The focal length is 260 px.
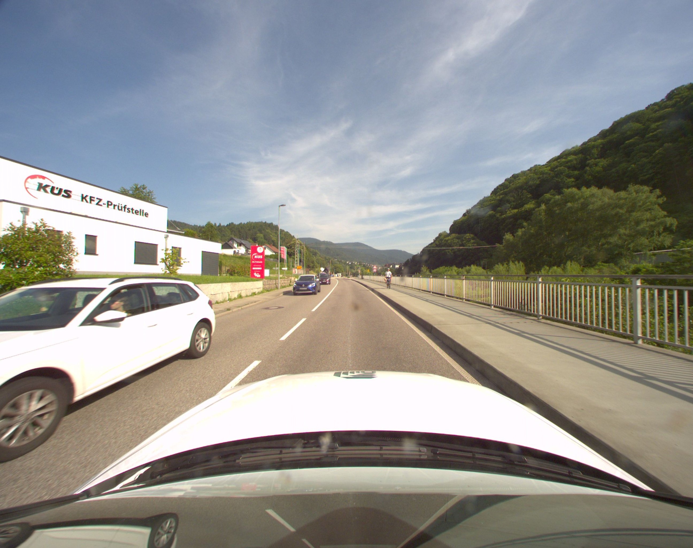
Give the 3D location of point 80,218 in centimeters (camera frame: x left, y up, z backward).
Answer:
(1483, 292, -1421)

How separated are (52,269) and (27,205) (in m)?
8.32

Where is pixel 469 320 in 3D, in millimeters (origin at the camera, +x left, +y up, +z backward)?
(-3179, -1290, -6996)

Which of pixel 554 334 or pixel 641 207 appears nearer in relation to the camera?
pixel 554 334

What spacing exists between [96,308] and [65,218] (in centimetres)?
1441

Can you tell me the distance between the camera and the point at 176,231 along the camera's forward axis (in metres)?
24.9

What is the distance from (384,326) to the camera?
7.36m

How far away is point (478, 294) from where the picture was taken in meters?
10.4

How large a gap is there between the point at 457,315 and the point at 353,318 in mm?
3263

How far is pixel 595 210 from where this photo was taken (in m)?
65.9

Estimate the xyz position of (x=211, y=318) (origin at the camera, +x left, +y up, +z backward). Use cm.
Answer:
(285, -93, -529)

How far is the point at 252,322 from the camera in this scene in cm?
866

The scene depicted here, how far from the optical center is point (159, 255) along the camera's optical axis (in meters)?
18.8

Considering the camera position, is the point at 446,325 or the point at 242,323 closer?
the point at 446,325

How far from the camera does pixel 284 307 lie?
12.4 meters

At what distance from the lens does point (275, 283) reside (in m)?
25.1

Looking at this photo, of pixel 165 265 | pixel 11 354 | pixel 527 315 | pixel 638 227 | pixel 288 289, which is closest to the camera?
pixel 11 354

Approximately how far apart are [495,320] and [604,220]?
80.6m

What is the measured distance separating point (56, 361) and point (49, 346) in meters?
0.16

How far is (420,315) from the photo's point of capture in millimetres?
7994

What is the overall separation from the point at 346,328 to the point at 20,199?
2037cm

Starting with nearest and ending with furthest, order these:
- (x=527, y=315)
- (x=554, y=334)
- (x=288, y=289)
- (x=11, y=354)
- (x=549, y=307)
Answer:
(x=11, y=354) < (x=554, y=334) < (x=527, y=315) < (x=549, y=307) < (x=288, y=289)

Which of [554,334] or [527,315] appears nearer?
[554,334]
